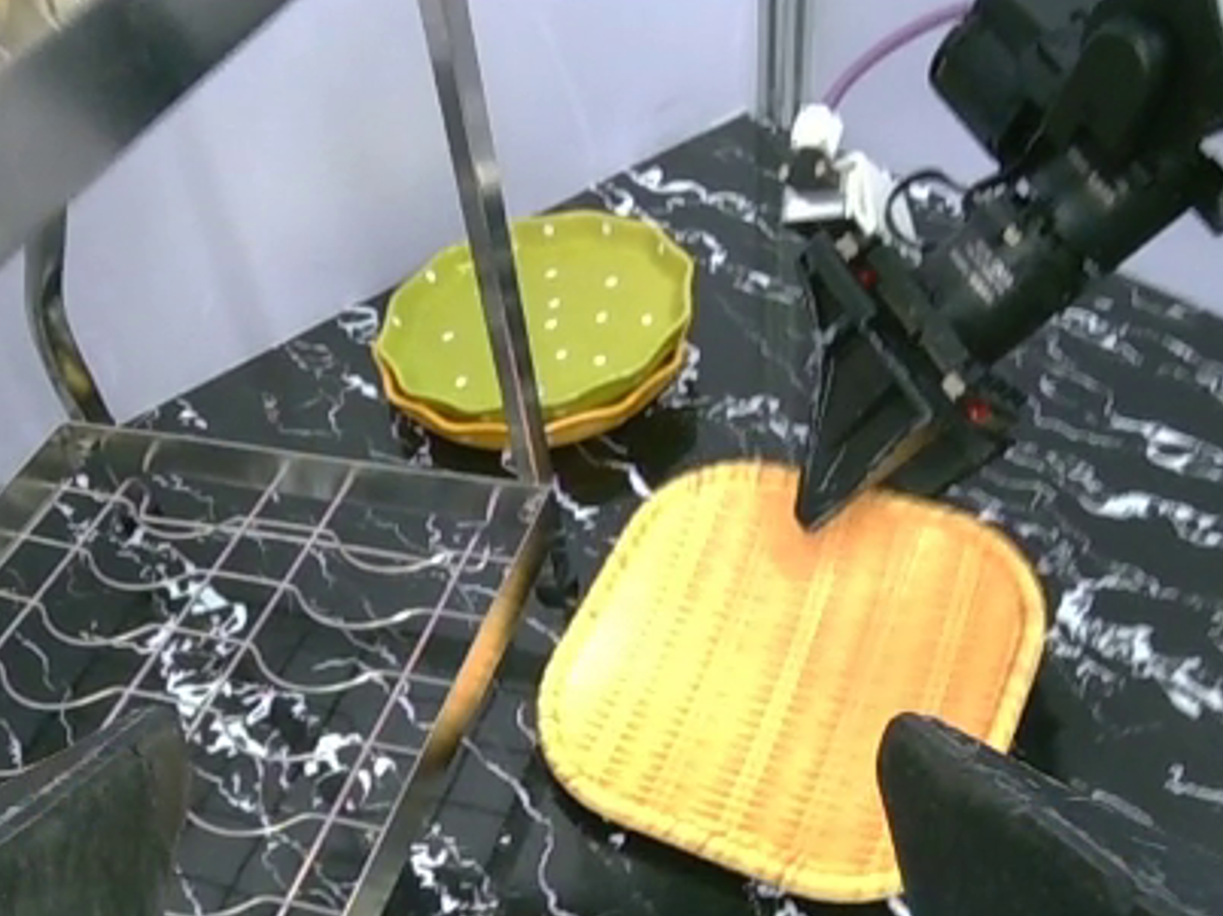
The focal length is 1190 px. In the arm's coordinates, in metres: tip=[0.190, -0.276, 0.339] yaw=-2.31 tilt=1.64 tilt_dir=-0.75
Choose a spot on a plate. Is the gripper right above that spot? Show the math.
Plate: pixel (798, 661)
Where the gripper would land: below the image
Error right in the image ≈ 0.080 m
Error up in the image ≈ 0.267 m
Image right, in the arm's axes = (cos(yaw), sin(yaw)) = (cos(-2.31), sin(-2.31)) = (-0.674, -0.739)
Image up, in the arm's axes = (-sin(yaw), cos(yaw)) = (0.739, -0.674)
Move = error right × image right + error up × image up = 0.080 × (-0.674, -0.739) + 0.267 × (0.739, -0.674) = (0.143, -0.239) m
Target = tip + move = (0.190, -0.276) + (0.143, -0.239) = (0.333, -0.515) m
Distance to move = √(0.143² + (-0.239)²) = 0.279 m
Lined up (within 0.02 m)? 0.279 ≥ 0.02, so no
